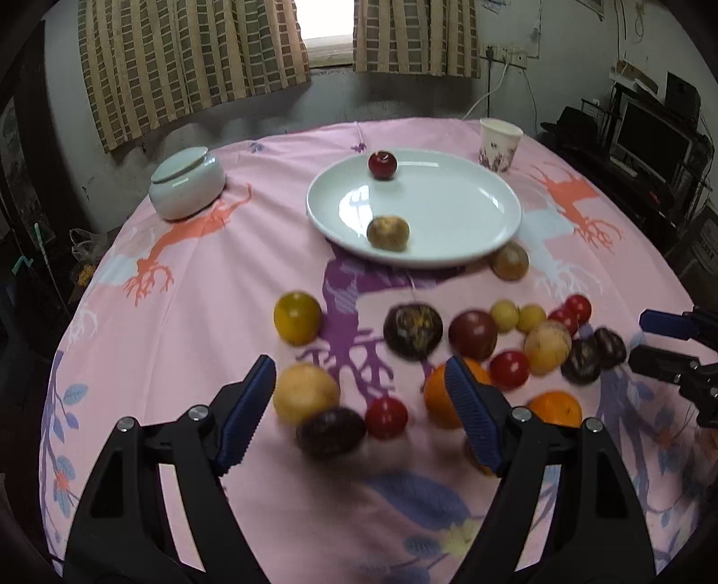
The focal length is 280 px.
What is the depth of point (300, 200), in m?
0.354
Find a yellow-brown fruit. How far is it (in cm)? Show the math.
Position in the image: (388, 232)
Edges: (367, 228), (409, 236)
Size in the image = sqrt((409 - 367)^2 + (236 - 228)^2) = 43 px
True size ≈ 4.0 cm
Depth = focal length * true size / size in the image = 280 * 4.0 / 43 = 26.0 cm
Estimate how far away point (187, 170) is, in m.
0.331
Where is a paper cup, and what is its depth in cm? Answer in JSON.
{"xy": [501, 144], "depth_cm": 33.4}
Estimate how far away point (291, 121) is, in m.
0.906
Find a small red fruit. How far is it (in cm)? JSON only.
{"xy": [386, 418], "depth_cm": 15.4}
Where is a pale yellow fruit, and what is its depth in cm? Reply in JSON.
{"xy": [305, 393], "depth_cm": 16.1}
